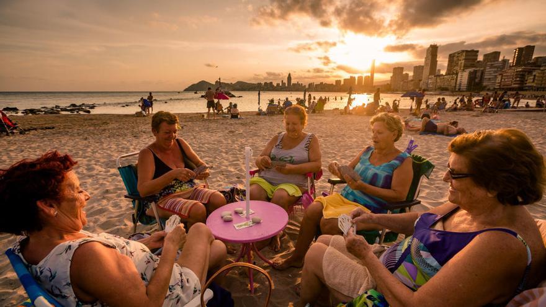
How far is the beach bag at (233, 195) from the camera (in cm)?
325.0
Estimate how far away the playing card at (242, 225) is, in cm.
222.9
